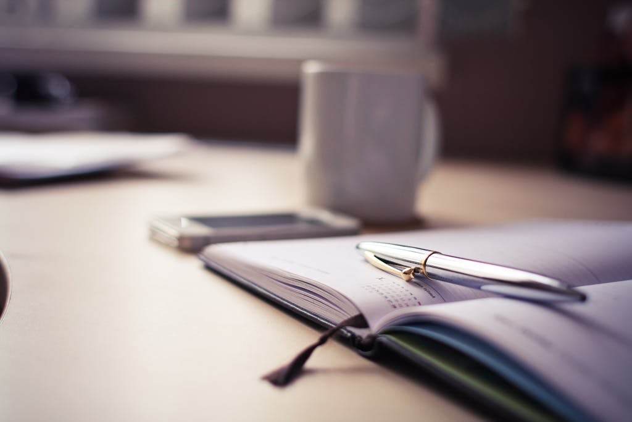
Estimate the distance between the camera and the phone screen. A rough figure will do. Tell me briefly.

651 millimeters or so.

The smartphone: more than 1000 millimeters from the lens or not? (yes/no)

no

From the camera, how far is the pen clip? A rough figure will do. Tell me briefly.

About 498 millimeters.

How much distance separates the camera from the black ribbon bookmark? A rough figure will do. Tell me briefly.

Close to 435 millimeters.

